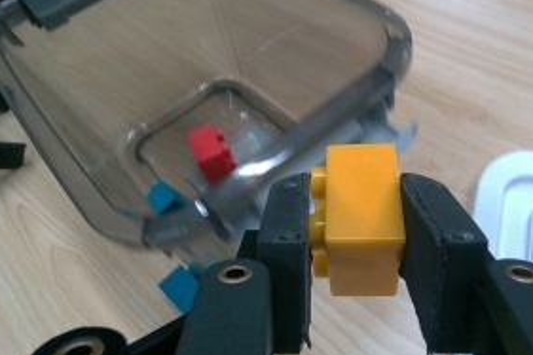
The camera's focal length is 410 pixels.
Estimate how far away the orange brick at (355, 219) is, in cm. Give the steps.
Actual span ≈ 1.7 cm
Endpoints: (325, 219), (403, 219)
Span in the image = 403 - 325 = 78 px
Distance = focal length × actual span / span in the image = 410 × 1.7 / 78 = 8.9 cm
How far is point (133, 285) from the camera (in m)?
0.278
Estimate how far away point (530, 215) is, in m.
0.262
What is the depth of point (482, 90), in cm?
33.6
